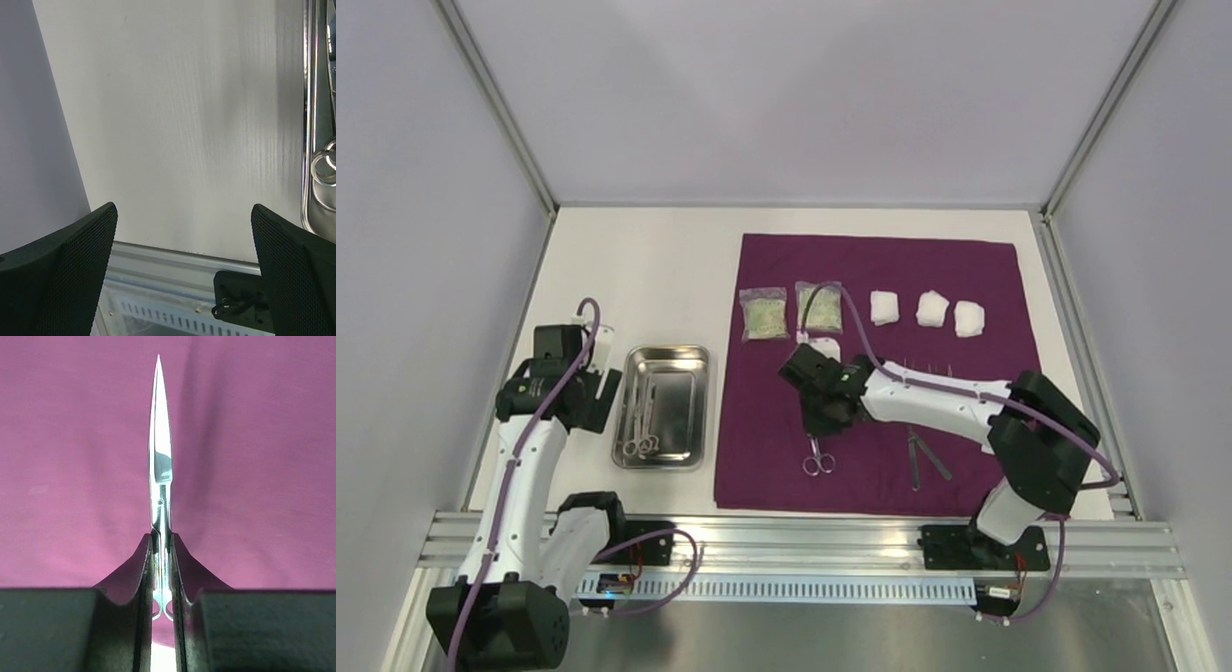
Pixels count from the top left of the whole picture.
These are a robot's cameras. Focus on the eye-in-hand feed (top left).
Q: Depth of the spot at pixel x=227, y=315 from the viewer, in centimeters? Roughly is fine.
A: 31 centimetres
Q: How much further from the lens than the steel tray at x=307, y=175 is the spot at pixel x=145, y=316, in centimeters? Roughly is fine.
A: 17 centimetres
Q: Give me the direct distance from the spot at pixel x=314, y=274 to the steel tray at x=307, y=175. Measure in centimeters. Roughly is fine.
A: 17 centimetres
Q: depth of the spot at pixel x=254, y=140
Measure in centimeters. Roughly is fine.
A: 23 centimetres
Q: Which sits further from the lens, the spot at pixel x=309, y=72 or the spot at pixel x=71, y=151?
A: the spot at pixel x=71, y=151
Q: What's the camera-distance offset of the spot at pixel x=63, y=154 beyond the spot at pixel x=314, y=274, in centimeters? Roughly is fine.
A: 27 centimetres
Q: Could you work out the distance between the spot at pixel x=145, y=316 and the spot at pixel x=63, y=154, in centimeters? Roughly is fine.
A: 25 centimetres
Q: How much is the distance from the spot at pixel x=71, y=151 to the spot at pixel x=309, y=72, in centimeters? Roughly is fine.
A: 26 centimetres
